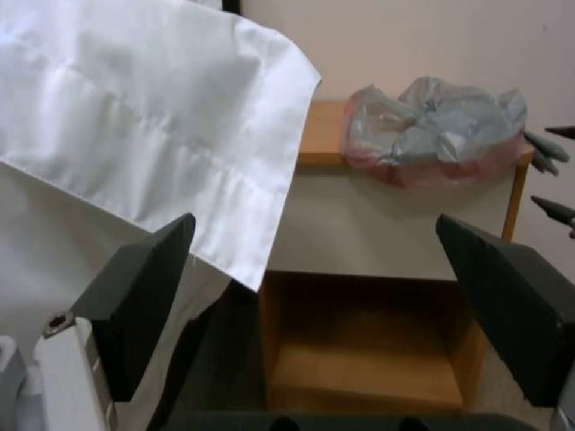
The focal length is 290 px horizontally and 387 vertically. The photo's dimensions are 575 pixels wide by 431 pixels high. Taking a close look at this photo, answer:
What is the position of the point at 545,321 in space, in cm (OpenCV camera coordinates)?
(6.5, 2.0, 7.3)

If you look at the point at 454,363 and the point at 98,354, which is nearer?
the point at 98,354

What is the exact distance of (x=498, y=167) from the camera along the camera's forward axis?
362 mm

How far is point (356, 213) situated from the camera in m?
0.447

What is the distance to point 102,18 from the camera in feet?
0.515

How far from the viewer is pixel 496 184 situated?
0.402 metres

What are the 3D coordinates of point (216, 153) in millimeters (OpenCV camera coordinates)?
(-45, -29, 185)

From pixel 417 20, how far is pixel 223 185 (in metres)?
0.642

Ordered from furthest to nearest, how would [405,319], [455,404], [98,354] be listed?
[405,319] > [455,404] > [98,354]

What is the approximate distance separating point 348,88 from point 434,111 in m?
0.311

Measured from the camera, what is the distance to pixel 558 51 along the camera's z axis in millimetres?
626

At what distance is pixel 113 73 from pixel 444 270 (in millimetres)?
468

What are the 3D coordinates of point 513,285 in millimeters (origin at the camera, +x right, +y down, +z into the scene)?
(65, 15, 83)

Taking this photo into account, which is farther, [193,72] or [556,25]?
[556,25]

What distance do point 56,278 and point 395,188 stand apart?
1.281 ft

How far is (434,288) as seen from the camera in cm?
71.6

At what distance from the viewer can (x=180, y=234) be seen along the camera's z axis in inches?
4.25

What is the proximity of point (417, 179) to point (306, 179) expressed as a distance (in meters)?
0.153

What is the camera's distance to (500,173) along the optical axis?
397mm

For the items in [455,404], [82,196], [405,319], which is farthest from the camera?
[405,319]

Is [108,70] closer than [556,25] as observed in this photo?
Yes

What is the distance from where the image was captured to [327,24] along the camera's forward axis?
67.4 cm

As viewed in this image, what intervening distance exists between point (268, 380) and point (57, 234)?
1.653 feet
